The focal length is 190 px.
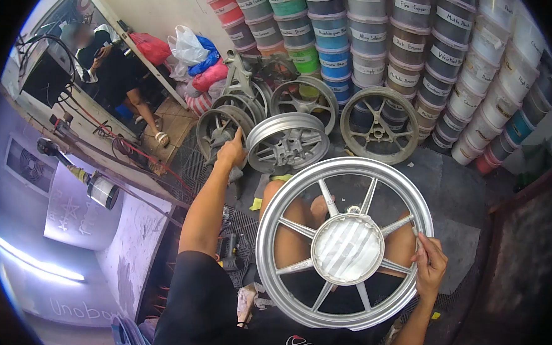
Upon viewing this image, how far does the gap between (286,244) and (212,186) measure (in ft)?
0.721

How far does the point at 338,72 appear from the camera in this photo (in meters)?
0.790

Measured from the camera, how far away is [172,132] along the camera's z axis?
5.185 ft

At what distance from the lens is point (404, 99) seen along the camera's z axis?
0.630 metres

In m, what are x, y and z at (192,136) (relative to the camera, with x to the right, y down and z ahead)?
(-0.674, -0.283, 1.417)

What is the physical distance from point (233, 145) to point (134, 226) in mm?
880

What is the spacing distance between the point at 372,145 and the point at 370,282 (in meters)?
0.851

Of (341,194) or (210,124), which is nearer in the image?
(341,194)

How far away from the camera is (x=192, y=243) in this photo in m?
0.301

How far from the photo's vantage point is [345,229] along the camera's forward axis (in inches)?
14.41

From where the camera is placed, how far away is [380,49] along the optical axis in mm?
560

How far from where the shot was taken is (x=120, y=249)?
2.708 feet

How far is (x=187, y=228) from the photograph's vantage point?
0.315 meters

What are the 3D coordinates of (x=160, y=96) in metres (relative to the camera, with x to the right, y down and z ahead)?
(-1.419, -0.916, 1.906)

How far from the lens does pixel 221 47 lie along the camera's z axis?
3.088ft

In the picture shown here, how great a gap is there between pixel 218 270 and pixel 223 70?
1254 mm

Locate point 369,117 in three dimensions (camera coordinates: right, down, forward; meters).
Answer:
(0.474, -0.277, 0.865)

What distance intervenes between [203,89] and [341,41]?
40.55 inches

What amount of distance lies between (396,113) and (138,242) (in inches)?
59.25
